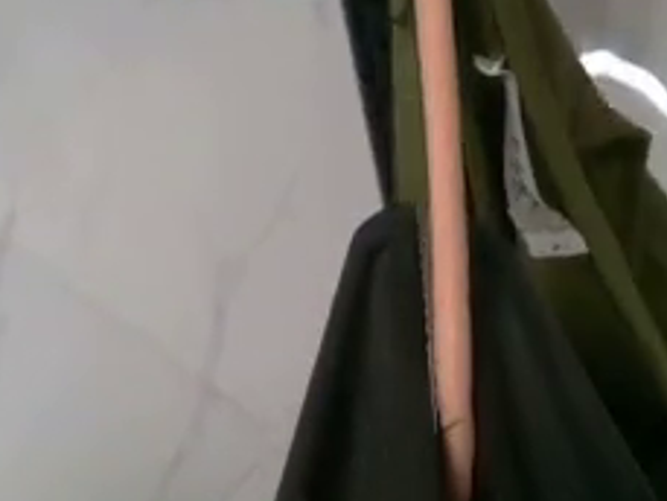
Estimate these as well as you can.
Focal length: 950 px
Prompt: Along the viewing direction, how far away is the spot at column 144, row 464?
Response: 4.2 feet

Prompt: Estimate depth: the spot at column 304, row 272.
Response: 4.7 feet

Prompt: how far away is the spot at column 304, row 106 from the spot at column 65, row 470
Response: 2.4 feet

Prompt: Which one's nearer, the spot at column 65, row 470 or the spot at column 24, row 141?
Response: the spot at column 65, row 470

